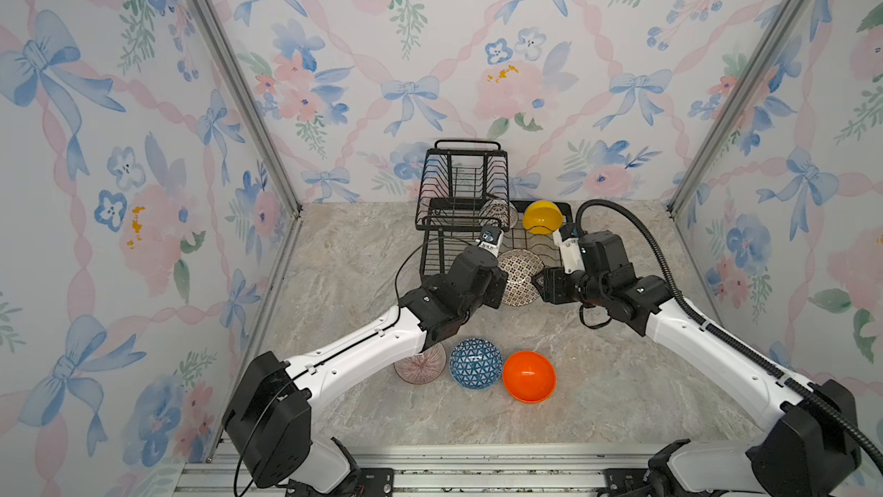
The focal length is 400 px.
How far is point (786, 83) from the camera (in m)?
0.868
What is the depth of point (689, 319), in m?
0.530
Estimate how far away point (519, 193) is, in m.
1.240
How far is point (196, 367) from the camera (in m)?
0.806
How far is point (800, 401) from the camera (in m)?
0.428
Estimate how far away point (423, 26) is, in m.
0.871
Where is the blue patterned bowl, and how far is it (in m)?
(476, 363), 0.906 m
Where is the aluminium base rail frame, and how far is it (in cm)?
(479, 482), 76.5 cm
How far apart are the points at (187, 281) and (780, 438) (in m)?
0.949
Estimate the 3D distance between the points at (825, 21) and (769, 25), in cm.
10.8
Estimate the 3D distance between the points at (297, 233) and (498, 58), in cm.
74.4
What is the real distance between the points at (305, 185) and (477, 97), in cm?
58.3
